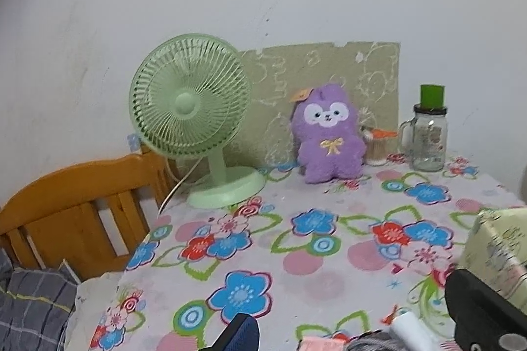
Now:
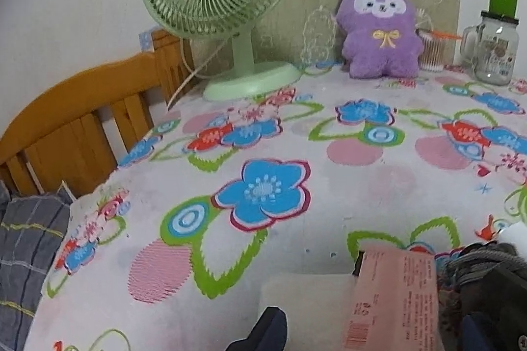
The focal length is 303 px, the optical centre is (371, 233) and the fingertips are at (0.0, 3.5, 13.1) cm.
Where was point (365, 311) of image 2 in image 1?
out of view
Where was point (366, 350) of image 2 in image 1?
out of view
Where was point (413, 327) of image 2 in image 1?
out of view
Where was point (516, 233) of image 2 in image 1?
[404, 320]
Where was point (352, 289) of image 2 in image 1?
out of view
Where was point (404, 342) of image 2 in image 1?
out of view
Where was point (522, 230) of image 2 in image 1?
[409, 317]
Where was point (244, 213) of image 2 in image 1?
[229, 314]
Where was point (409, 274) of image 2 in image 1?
out of view
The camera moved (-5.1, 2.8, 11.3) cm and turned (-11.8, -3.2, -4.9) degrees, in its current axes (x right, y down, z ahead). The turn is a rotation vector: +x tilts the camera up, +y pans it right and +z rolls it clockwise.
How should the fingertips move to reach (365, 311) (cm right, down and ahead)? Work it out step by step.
Match in image 1: out of view, so can't triangulate
Estimated depth ≈ 12.7 cm
Right of the camera = (x − centre x) × depth / focal length = (365 − 371) × 12.7 / 303 = -0.3 cm
Down from the camera = (y − centre y) × depth / focal length = (311 − 233) × 12.7 / 303 = 3.3 cm
From the fingertips = (right, down, depth) − fingertips = (-0.3, 3.3, 12.7) − (0.0, 3.5, 13.1) = (-0.3, -0.2, -0.4) cm
Between the fingers? yes
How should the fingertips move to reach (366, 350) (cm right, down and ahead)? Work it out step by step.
Match in image 1: out of view, so can't triangulate
Estimated depth ≈ 11.1 cm
Right of the camera ≈ -0.2 cm
Down from the camera ≈ 4.5 cm
From the fingertips = (right, down, depth) − fingertips = (-0.2, 4.5, 11.1) − (0.0, 3.5, 13.1) = (-0.2, 1.0, -2.0) cm
Between the fingers? yes
